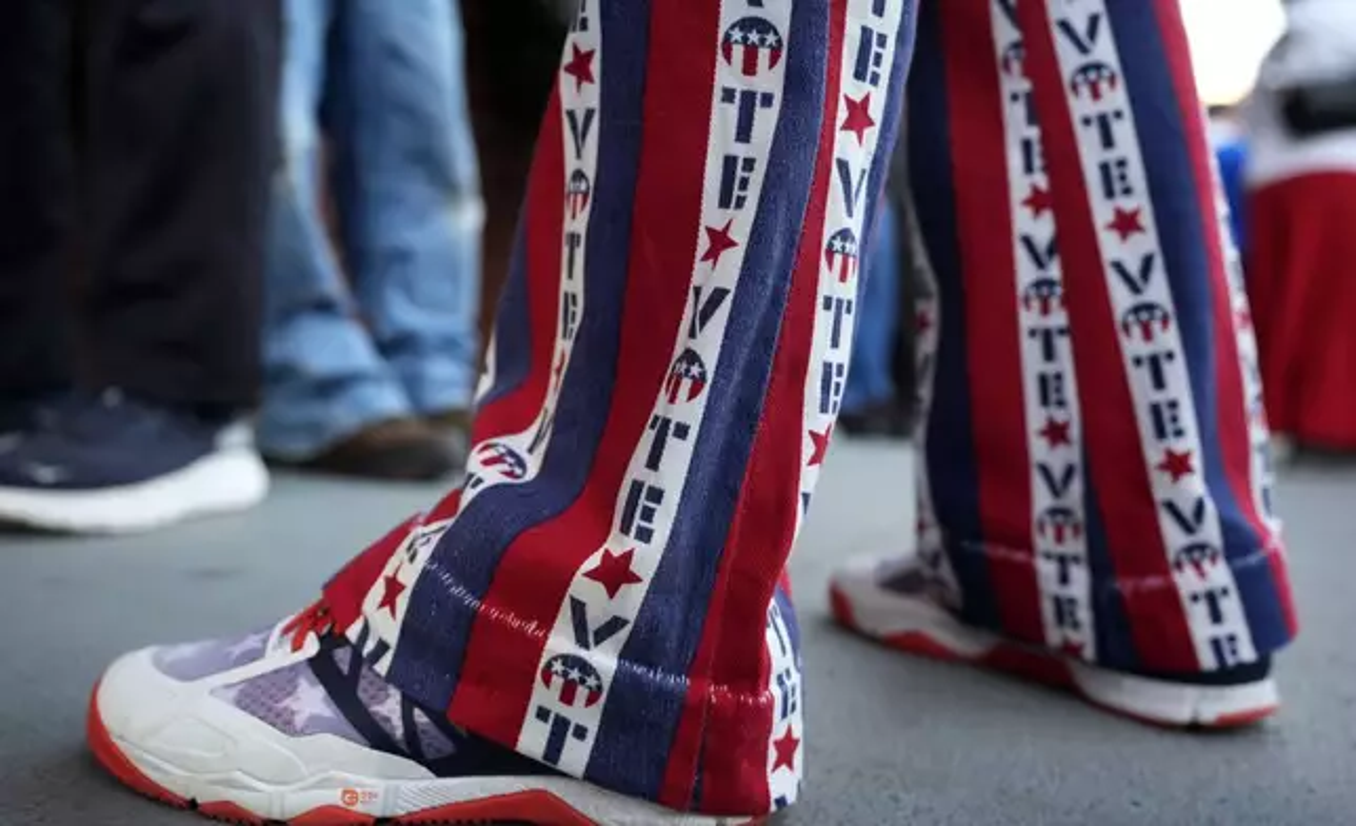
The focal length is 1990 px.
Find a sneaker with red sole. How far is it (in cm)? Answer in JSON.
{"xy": [1117, 692], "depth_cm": 114.4}
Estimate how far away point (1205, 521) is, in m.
1.104
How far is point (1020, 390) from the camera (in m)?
1.145
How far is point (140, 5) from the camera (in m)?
1.609
